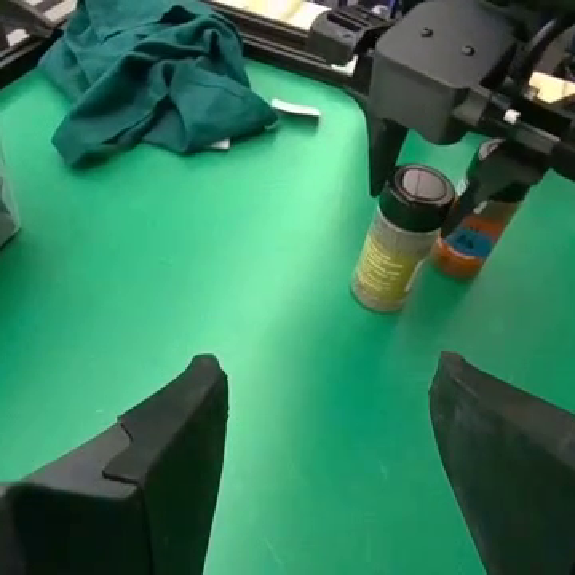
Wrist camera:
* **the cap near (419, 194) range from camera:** 0.314 meters
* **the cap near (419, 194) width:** 0.040 meters
